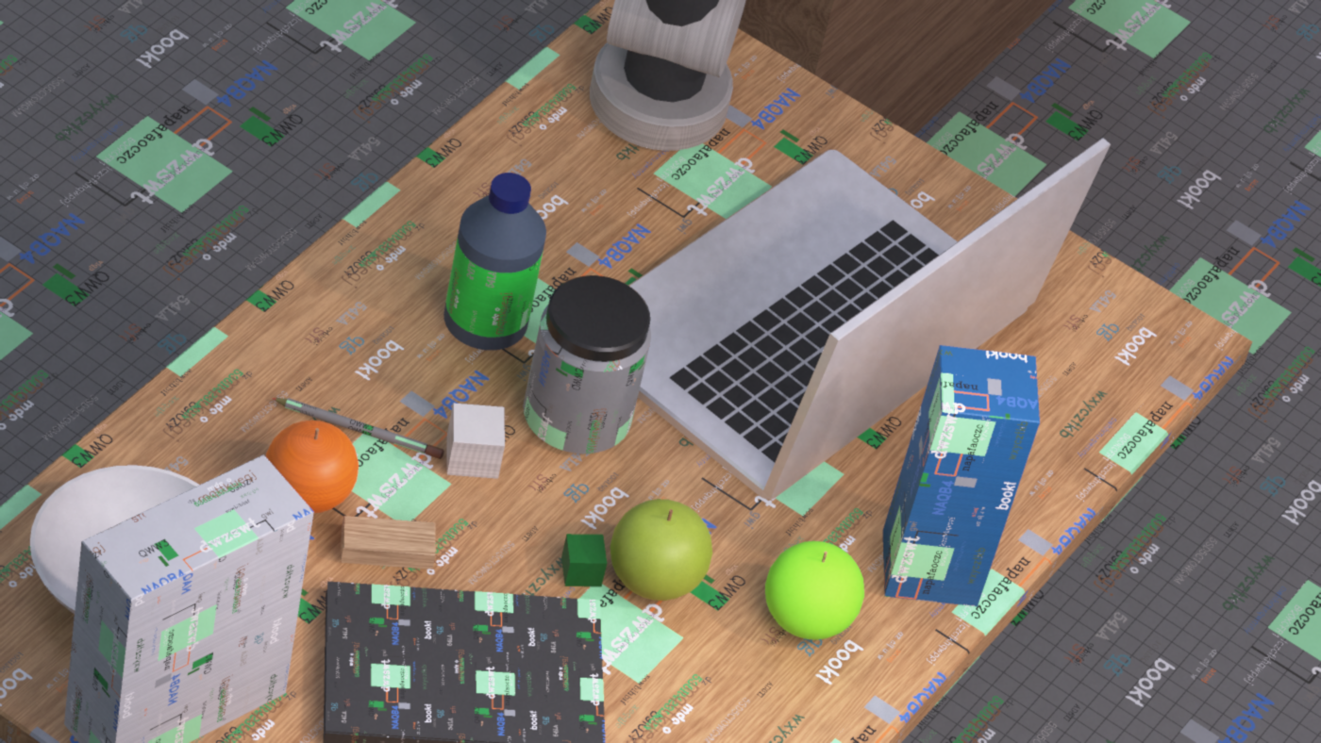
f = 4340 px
(1) Let me know the depth of the surface at [651, 187]. I need it in centimetres.
Solution: 342
(2) Let me know the depth of the box at [960, 475]. I need it in centimetres.
Solution: 308
(3) Let me know the depth of the bottle at [495, 267]. I need it in centimetres.
Solution: 321
(4) Let me know the depth of the pen at [360, 427]. I need it in centimetres.
Solution: 320
(5) Let me know the depth of the surface at [919, 568]. I need it in centimetres.
Solution: 315
(6) Let me know the depth of the surface at [1011, 615]. I need it in centimetres.
Solution: 321
(7) Of the surface at [570, 11] and the surface at [1038, 285], which sits deeper in the scene?
Solution: surface at [570, 11]
